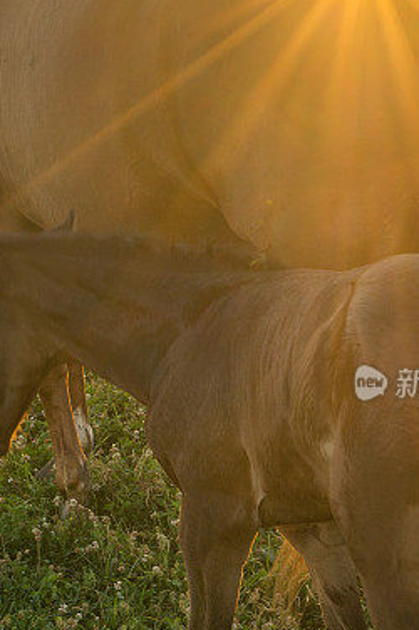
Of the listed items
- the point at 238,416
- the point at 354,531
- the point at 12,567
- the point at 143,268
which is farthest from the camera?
the point at 12,567

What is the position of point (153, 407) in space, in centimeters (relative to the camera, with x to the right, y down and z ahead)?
(-19, 31, 306)

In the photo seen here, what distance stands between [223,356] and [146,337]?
1.56ft

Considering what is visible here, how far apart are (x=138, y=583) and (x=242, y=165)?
6.35 ft

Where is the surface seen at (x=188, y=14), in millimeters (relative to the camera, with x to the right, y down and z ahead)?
(-81, -1117, 3564)

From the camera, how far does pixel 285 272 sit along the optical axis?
294 cm

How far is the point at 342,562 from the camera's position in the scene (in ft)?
10.7

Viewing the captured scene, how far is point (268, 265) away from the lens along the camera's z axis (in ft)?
10.0

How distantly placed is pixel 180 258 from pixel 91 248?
0.35 m

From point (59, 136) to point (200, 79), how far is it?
2.62 ft

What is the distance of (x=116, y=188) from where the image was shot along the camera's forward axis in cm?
382

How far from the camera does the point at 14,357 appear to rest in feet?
11.9

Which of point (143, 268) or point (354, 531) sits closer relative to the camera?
point (354, 531)

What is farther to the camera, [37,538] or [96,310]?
[37,538]

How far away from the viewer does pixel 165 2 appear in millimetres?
3650

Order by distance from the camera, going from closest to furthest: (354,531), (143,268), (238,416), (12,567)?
(354,531), (238,416), (143,268), (12,567)

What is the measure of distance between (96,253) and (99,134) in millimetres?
698

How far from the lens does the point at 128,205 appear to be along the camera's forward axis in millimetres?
3821

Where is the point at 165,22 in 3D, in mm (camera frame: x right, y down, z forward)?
(-171, -1103, 3615)

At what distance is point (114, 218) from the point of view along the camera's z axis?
3.88 metres

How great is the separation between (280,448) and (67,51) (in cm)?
219

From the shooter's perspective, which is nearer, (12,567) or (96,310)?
(96,310)

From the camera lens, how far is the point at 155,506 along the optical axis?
467 cm
